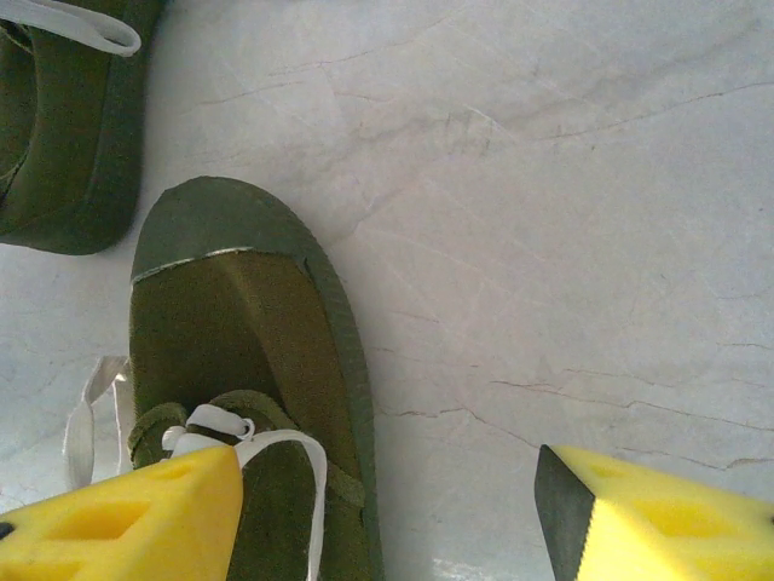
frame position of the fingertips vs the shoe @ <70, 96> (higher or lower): lower
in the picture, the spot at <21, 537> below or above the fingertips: below
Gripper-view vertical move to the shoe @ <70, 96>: up
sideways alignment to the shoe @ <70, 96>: left by 14.3 centimeters
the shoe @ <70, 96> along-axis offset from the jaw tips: 16.3 centimeters
